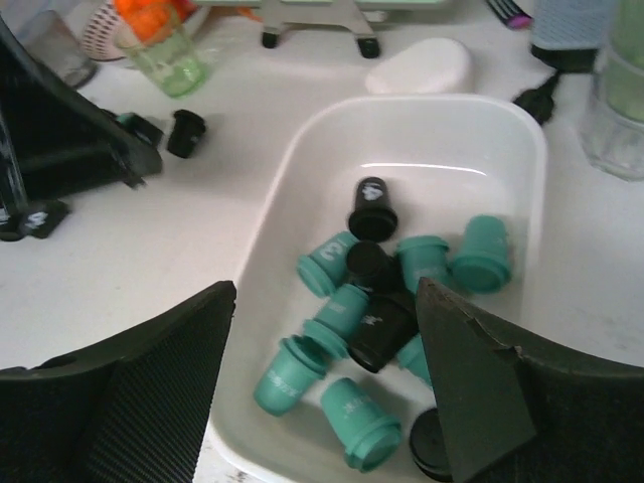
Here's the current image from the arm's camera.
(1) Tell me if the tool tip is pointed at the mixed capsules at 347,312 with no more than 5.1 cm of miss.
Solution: No.
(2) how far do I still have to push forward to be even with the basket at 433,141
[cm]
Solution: ~16.2 cm.
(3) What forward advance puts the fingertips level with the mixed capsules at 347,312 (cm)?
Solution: ~4.5 cm.
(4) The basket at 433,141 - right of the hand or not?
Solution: Yes.
